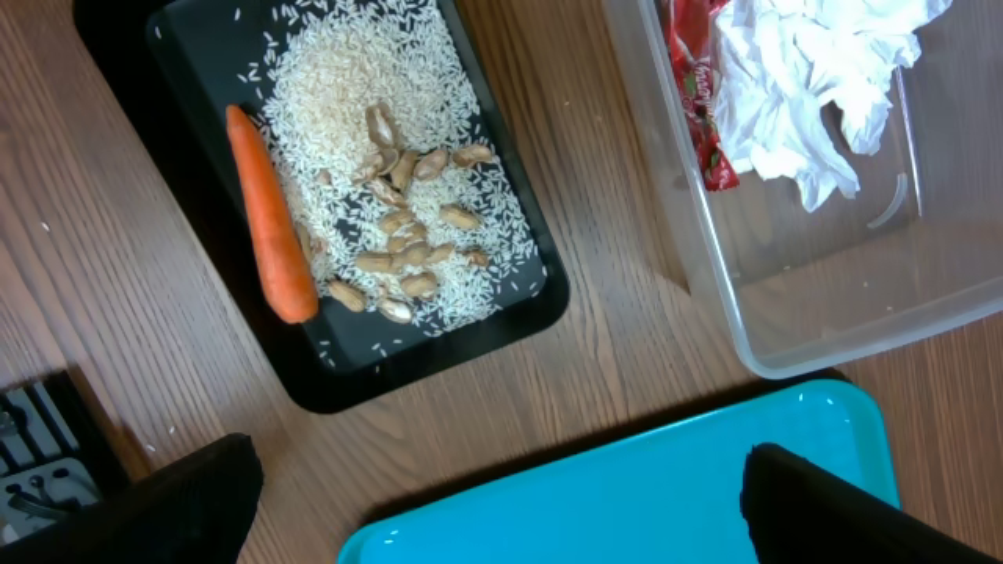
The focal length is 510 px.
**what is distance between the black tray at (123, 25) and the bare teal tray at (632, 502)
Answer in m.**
0.453 m

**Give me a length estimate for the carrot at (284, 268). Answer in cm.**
13.5 cm

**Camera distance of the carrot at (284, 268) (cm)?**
30.8 cm

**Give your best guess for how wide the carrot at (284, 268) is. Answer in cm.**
2.2 cm

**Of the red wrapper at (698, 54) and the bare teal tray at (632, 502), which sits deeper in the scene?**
the bare teal tray

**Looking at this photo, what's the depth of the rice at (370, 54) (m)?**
0.297 m

